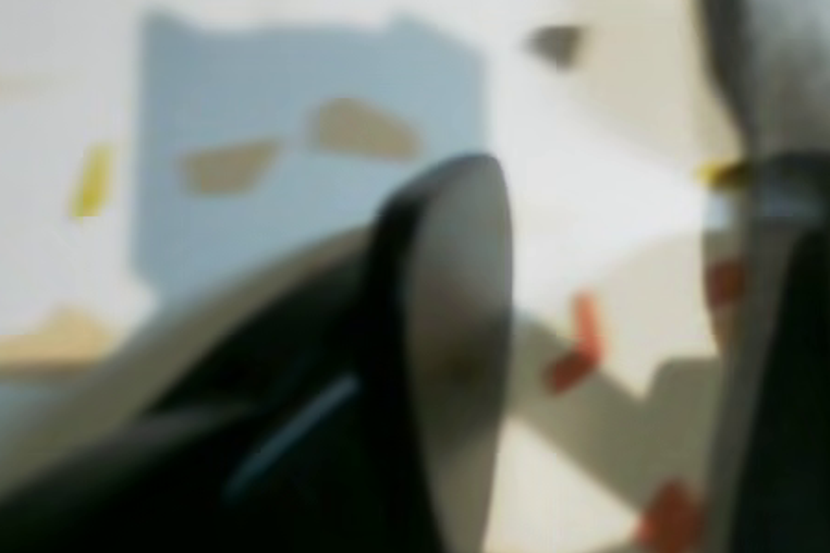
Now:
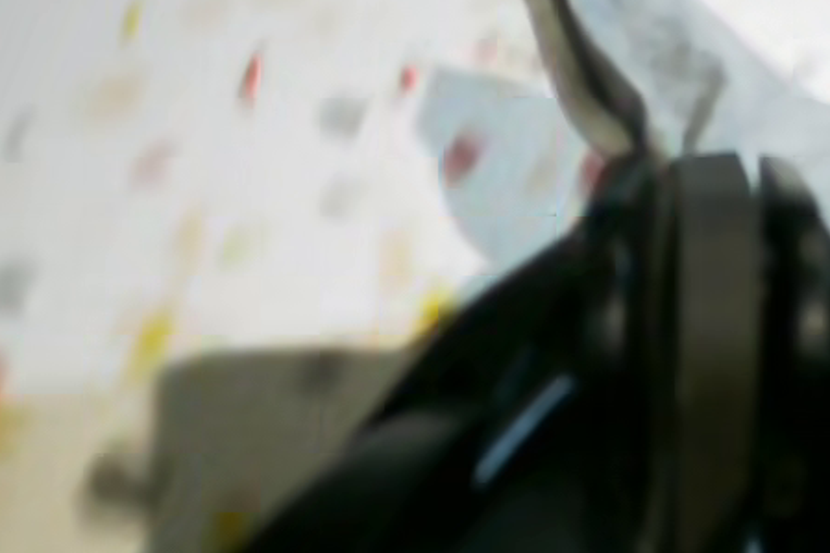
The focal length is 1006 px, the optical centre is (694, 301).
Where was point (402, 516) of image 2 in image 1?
on the gripper
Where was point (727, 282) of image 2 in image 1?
moved
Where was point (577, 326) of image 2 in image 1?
on the gripper
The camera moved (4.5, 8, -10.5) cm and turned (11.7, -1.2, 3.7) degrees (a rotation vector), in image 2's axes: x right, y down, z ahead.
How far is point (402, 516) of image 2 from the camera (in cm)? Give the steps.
Same point in image 1: it moves with the camera, so can't triangulate
Estimated depth ≈ 7.1 cm
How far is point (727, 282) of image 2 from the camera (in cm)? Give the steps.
Same point in image 1: it moved, so can't triangulate
Estimated depth ≈ 9.8 cm
